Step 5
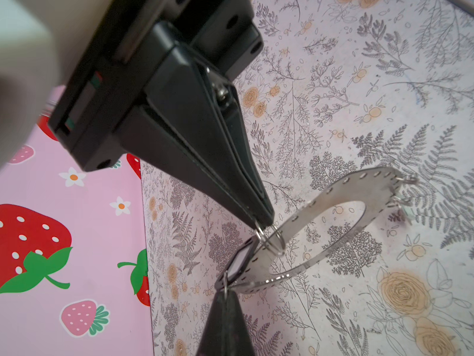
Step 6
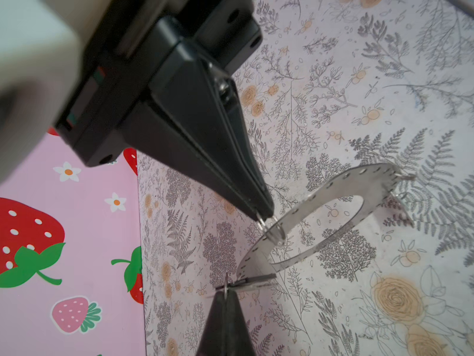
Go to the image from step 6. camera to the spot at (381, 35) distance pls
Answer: It's 27.2 centimeters away.
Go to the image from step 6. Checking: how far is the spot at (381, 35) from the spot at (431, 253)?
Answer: It's about 24.9 centimeters.
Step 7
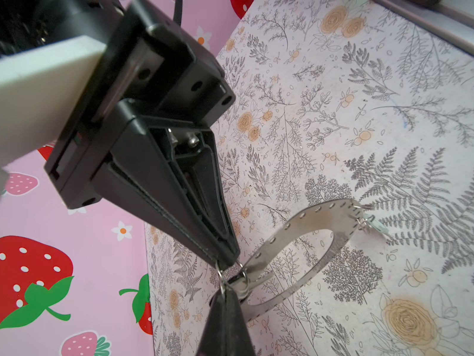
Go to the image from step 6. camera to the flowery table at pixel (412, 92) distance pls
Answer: 23.8 centimeters, roughly.
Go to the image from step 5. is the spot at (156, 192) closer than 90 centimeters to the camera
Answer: yes
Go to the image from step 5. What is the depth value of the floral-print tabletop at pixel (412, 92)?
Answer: Depth: 24.3 centimeters.
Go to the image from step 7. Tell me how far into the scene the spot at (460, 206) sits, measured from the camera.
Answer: The spot at (460, 206) sits about 19.8 centimeters away.
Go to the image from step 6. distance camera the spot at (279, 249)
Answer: Roughly 29.5 centimeters.
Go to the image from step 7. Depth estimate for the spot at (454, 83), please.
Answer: Maybe 22.2 centimeters.
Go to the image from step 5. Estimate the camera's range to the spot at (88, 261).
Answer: 47.7 centimeters or so.
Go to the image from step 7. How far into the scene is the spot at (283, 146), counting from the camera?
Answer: Close to 34.3 centimeters.
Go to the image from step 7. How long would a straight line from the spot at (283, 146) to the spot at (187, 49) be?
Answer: Around 27.6 centimeters, point to point.
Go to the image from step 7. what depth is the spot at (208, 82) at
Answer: Close to 10.6 centimeters.
